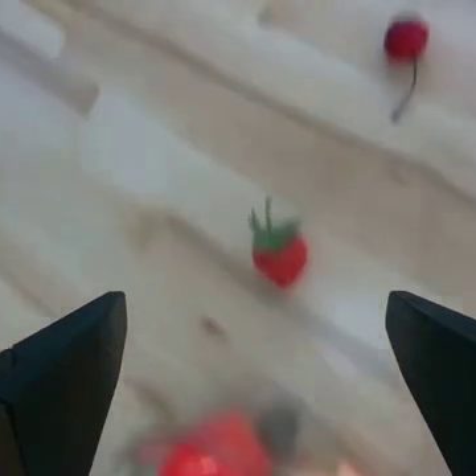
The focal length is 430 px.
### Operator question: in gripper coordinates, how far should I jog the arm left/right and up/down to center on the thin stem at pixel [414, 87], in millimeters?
right 92 millimeters and up 50 millimeters

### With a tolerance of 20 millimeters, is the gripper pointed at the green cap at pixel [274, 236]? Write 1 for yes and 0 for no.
0

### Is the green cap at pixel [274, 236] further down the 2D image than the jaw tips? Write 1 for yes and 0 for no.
0

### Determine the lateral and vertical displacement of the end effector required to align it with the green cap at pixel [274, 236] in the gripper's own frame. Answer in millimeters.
right 15 millimeters and down 29 millimeters

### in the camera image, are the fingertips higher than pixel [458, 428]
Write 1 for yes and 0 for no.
1

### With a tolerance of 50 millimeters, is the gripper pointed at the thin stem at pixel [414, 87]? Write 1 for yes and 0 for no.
0

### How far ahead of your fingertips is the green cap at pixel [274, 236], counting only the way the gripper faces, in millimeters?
132 millimeters

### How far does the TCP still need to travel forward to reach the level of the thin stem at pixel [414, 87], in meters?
0.156 meters

